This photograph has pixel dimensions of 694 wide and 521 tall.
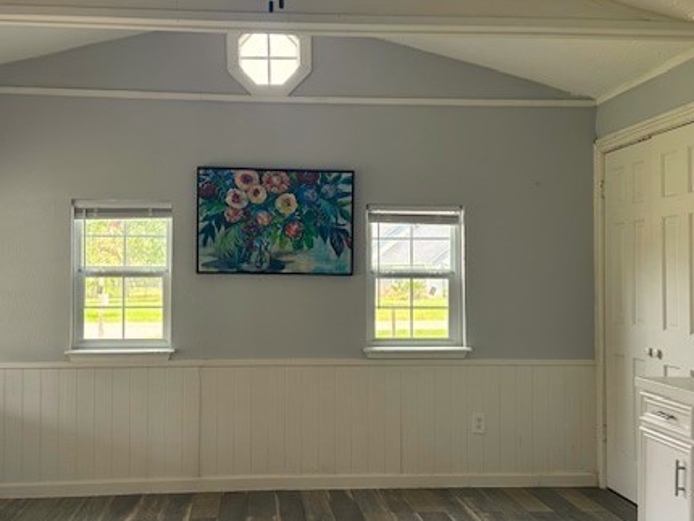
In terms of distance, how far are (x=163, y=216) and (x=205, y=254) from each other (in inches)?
14.3

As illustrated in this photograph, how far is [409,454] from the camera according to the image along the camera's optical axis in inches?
174

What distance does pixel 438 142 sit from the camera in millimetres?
4499

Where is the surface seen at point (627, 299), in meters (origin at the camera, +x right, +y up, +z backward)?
(1.70, -0.24, -4.29)

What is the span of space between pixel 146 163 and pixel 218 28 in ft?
4.68

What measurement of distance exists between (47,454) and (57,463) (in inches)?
3.3

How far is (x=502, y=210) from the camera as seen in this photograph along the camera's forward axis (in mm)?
4538

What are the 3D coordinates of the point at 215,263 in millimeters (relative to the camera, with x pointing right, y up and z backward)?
(-826, -20, -4253)

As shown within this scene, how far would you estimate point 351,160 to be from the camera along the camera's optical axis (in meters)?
4.42

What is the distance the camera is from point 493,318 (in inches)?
178

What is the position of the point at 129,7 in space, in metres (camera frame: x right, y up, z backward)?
(-0.95, 1.11, -2.96)

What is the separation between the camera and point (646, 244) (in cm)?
409

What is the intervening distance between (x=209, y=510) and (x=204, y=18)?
269 cm

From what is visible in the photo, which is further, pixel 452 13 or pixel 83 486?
pixel 83 486

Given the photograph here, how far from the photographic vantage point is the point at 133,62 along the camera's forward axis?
4.27 meters

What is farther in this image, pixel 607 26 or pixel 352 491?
pixel 352 491

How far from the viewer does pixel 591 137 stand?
4604 millimetres

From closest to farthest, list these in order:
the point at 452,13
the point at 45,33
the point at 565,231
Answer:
1. the point at 452,13
2. the point at 45,33
3. the point at 565,231

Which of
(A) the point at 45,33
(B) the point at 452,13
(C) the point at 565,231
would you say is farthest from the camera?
(C) the point at 565,231

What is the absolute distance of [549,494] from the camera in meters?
4.36

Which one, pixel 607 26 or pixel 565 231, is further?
pixel 565 231

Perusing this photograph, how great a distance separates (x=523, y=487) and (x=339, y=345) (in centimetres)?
150

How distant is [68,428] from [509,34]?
3362 mm
